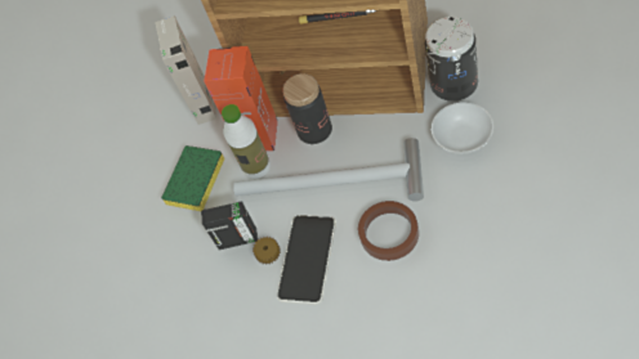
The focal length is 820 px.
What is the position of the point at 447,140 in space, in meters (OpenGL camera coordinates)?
(0.221, 0.067, -1.407)

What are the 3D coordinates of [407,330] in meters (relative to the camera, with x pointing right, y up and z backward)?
(0.134, -0.227, -1.248)

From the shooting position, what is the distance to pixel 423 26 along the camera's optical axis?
1472 mm

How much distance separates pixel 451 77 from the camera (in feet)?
4.560

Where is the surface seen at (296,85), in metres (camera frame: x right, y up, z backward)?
(-0.038, 0.158, -1.372)

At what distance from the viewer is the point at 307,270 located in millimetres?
1324

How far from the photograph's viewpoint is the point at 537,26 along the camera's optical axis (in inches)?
59.25

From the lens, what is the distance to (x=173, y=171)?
4.792ft

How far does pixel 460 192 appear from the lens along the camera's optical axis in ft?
4.442

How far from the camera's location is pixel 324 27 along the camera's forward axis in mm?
1409

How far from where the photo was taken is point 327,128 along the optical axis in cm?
144.1

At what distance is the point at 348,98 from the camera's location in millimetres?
1488
